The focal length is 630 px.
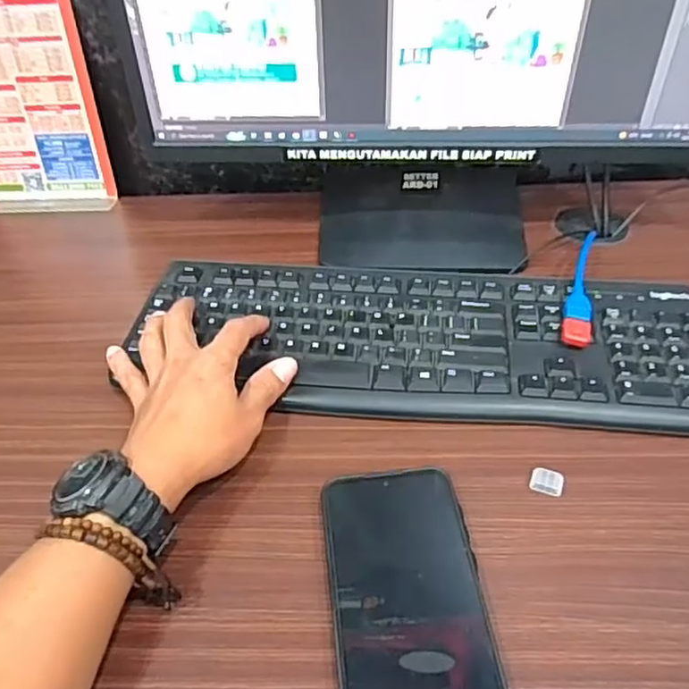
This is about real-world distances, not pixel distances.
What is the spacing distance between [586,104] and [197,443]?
40.9cm

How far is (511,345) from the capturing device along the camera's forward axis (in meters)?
0.463

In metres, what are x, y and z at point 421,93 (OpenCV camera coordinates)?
(0.063, -0.205, 0.523)

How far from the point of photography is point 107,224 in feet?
2.133

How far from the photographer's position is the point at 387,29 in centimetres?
49.4

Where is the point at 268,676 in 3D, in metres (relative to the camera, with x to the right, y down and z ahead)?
(-0.039, 0.169, 0.314)

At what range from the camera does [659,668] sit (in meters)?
0.314

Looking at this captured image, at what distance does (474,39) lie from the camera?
0.495m

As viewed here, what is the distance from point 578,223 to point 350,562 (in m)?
0.418

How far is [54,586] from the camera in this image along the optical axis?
0.287 meters

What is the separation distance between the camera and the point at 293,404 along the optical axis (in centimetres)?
44.0

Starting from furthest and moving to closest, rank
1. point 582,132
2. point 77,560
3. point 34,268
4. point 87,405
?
1. point 34,268
2. point 582,132
3. point 87,405
4. point 77,560

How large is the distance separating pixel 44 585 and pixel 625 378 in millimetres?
374

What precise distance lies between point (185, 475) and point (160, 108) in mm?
348

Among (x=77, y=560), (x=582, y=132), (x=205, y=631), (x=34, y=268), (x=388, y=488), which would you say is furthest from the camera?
(x=34, y=268)

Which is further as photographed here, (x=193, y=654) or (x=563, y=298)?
(x=563, y=298)

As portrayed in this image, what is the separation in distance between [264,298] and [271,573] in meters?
0.228

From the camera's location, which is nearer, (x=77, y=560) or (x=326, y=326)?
(x=77, y=560)

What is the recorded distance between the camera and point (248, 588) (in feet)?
1.149

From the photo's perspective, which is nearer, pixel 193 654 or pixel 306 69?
pixel 193 654

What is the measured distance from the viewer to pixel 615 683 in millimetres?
308

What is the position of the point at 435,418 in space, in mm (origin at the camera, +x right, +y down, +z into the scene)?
(62, 51, 427)

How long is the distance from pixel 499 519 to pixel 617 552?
0.216 feet
